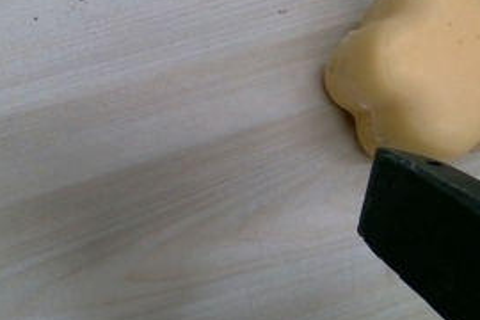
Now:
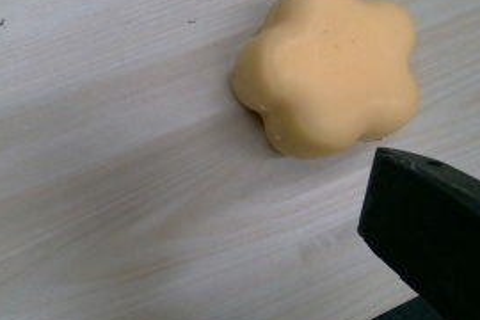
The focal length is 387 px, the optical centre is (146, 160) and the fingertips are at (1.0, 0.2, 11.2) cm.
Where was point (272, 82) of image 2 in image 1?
[385, 76]
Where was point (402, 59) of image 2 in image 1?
out of view
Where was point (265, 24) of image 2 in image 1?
[368, 17]
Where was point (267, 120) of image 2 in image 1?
[364, 120]
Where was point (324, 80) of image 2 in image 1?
[444, 78]
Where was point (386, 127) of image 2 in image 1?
out of view
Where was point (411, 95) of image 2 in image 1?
out of view
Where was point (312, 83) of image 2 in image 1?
[431, 80]
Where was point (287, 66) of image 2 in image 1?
[403, 60]
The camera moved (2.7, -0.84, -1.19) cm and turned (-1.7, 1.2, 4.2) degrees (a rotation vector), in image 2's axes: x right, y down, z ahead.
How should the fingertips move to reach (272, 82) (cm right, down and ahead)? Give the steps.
In image 1: (385, 76)
Lens distortion: small
With the camera's turn undone = (385, 76) rotated by (1.7, -1.2, -4.2) degrees = (369, 48)
Shift in x = 369 − 272 = 97 px
Pixels from centre = 369 − 146 = 223 px
Depth = (focal length × move right − pixels from centre × move ahead) ÷ shift = (387 × 2.7 − 223 × (-1.19)) ÷ 97 = (1044.9 − (-265.37)) ÷ 97 = 1310.27 ÷ 97 = 13.5 cm
Right of the camera = (x − centre x) × depth ÷ focal length = (272 − 146) × 13.5 ÷ 387 = 4.4 cm
Down from the camera = (y − centre y) × depth ÷ focal length = (82 − 160) × 13.5 ÷ 387 = -2.7 cm
From the fingertips = (right, down, depth) − fingertips = (4.4, -2.7, 13.5) − (1.0, 0.2, 11.2) = (3.4, -2.9, 2.3) cm
Would closing now pinch that exact spot? no
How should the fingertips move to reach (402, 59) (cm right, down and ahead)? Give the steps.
In image 1: out of view, so can't triangulate
Depth by eye ≈ 13.7 cm
Right of the camera = (x − centre x) × depth ÷ focal length = (402 − 146) × 13.7 ÷ 387 = 9.1 cm
Down from the camera = (y − centre y) × depth ÷ focal length = (59 − 160) × 13.7 ÷ 387 = -3.6 cm
From the fingertips = (right, down, depth) − fingertips = (9.1, -3.6, 13.7) − (1.0, 0.2, 11.2) = (8.1, -3.8, 2.5) cm
Would closing now pinch that exact spot? no
